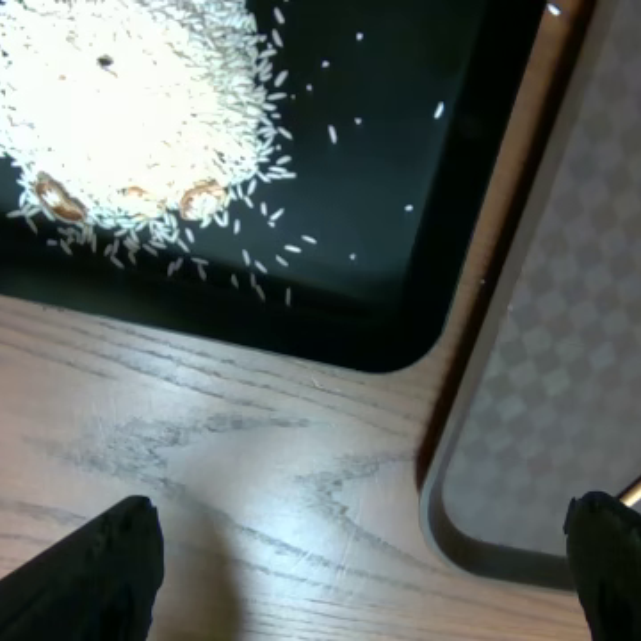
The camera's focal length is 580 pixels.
Q1. What is the up/down distance the TCP must travel in the tool frame to align with the black tray at pixel (440, 52) (mm)? Digits only. Positive means down.
A1. -67

Q2. Give the lateral move that would center the gripper on the black tray at pixel (440, 52). Report lengths in mm. Digits only. Use signs: + is right.
A2. 32

Q3. Tell me the along-axis distance from the gripper's tips to the black tray at pixel (440, 52). Report lengths in mm. Digits only.
A3. 184

